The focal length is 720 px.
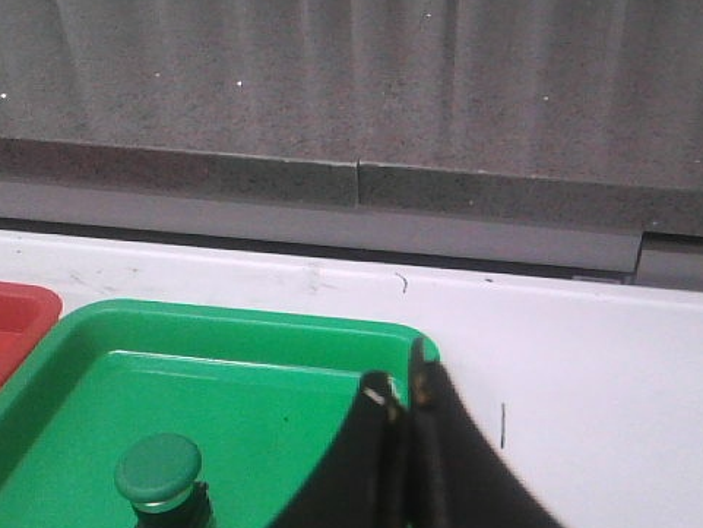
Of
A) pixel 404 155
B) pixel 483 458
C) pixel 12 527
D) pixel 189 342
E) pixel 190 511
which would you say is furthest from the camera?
pixel 404 155

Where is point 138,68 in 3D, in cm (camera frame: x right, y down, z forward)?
(-20.9, -19.3, 71.4)

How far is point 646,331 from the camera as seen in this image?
52.6 cm

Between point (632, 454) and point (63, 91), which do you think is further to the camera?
point (63, 91)

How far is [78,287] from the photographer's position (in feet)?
1.920

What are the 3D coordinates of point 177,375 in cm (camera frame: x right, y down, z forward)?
(-11.6, 7.4, 49.6)

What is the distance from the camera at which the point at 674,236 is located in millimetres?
547

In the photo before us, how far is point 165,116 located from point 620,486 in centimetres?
45.5

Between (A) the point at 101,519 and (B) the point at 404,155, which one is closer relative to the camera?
(A) the point at 101,519

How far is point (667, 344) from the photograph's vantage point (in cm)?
51.3

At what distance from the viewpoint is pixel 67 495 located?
0.417m

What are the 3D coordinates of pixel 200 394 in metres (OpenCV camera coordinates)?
(-0.097, 0.084, 0.481)

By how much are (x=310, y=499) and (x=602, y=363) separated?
0.458 meters

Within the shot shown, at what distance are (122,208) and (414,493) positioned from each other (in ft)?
1.881

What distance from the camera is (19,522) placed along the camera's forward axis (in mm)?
402

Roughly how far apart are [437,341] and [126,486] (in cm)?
25.4

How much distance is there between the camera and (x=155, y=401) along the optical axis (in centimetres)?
47.7

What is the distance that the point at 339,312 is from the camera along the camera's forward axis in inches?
21.71

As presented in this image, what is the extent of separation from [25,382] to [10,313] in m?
0.097

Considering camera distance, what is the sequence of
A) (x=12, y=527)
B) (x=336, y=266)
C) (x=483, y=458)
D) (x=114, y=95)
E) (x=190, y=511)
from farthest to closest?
1. (x=114, y=95)
2. (x=336, y=266)
3. (x=12, y=527)
4. (x=190, y=511)
5. (x=483, y=458)

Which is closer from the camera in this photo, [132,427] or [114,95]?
[132,427]

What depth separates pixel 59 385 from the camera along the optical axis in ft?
1.566

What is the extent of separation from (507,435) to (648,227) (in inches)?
8.01
